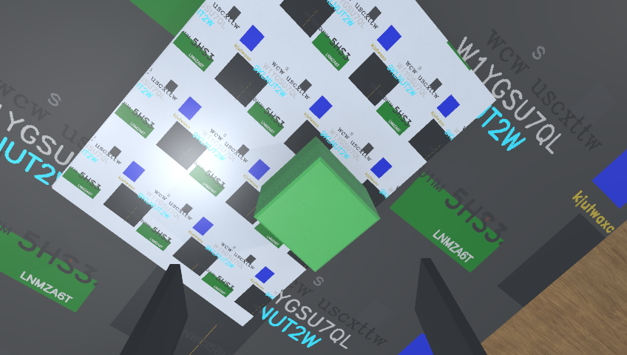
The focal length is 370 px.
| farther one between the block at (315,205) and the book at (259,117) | the book |
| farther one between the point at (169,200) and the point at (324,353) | the point at (324,353) |
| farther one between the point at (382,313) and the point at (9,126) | the point at (382,313) |
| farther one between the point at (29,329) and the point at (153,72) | the point at (29,329) |
